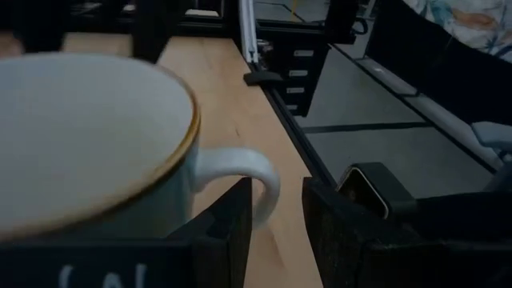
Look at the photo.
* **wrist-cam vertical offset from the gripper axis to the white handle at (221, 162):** Up: 1.1cm
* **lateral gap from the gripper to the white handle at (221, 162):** Left: 2.6cm
